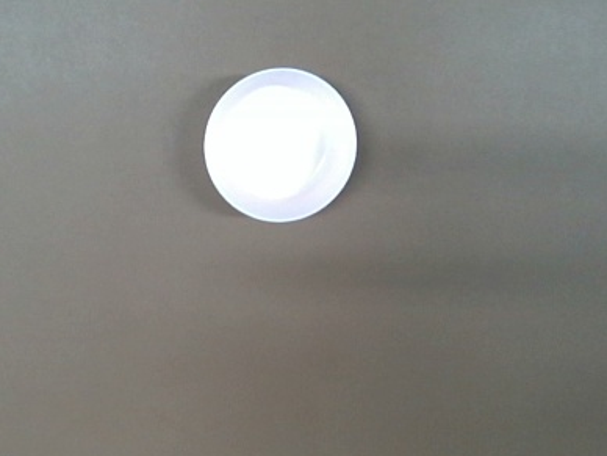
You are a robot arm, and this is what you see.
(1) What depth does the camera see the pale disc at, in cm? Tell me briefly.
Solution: I'd estimate 51.3 centimetres.
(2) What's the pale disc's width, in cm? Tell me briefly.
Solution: The pale disc: about 12.8 centimetres.
